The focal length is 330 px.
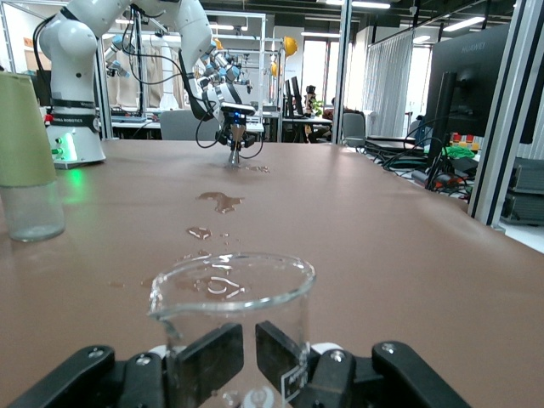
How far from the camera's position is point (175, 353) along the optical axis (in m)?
0.100

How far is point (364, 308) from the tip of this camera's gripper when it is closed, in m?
0.235

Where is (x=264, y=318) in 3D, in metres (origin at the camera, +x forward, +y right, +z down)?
(0.101, -0.003, 0.035)

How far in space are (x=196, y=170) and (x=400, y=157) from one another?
76.9 cm

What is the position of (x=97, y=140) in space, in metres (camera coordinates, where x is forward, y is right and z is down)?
(1.033, -0.558, -0.205)

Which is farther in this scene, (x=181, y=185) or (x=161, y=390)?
(x=181, y=185)

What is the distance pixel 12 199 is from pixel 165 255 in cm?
23.4

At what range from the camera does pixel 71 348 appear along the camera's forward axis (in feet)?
0.958

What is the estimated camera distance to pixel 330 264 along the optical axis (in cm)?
45.9

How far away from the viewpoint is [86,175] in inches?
35.59

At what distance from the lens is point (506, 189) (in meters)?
0.592

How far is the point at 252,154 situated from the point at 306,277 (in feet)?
3.928

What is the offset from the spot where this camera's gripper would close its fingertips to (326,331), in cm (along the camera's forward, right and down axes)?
(16.2, 6.3, 6.6)

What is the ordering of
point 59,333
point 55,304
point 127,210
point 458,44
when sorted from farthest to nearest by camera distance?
1. point 458,44
2. point 127,210
3. point 55,304
4. point 59,333

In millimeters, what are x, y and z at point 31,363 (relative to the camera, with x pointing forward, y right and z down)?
(275, -204, 133)

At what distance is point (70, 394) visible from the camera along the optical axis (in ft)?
0.287

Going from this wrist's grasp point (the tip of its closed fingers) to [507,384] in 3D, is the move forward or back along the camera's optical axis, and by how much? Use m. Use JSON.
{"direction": "forward", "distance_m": 0.107}

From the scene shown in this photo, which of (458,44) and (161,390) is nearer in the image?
(161,390)

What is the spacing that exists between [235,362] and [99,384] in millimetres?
41

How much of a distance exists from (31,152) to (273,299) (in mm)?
501

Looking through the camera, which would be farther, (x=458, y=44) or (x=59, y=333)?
(x=458, y=44)

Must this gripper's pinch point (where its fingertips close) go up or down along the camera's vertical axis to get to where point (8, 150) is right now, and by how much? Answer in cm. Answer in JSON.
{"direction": "up", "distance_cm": 13.5}

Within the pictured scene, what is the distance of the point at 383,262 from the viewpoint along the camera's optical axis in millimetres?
472

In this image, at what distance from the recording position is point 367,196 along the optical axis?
2.607 ft

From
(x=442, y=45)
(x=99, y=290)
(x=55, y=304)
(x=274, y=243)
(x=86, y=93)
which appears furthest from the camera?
(x=442, y=45)

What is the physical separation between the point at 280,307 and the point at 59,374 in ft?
0.212

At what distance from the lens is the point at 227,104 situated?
3.615 ft
